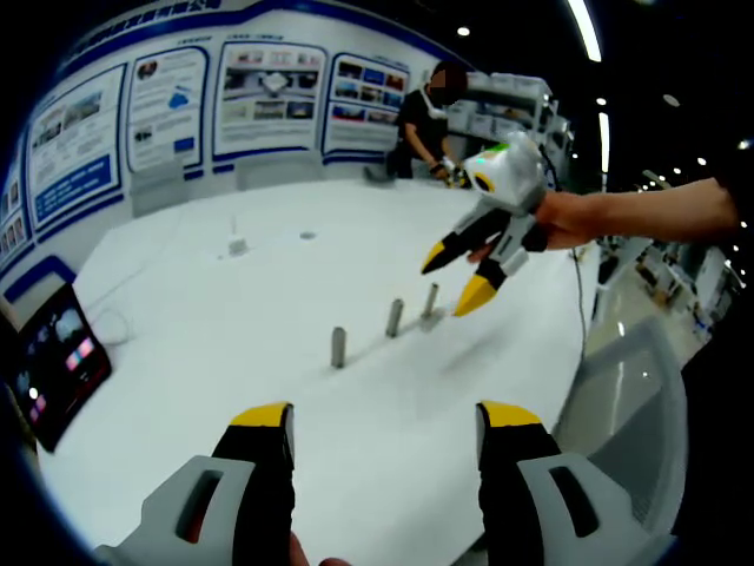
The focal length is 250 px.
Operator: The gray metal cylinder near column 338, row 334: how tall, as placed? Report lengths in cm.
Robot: Its top is 5.4 centimetres up.
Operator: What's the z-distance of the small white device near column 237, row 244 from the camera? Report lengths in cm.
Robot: It's about 42.8 centimetres away.
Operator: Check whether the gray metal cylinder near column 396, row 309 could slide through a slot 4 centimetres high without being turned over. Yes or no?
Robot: no
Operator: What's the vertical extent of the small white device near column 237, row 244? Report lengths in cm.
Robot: It's 4.2 centimetres tall.
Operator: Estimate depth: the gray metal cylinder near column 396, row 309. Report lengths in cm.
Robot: It's about 30.6 centimetres away.
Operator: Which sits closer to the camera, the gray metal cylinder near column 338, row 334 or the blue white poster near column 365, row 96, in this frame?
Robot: The gray metal cylinder is closer to the camera.
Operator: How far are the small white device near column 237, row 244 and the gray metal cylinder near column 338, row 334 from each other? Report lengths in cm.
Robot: Estimated: 32.6 centimetres.
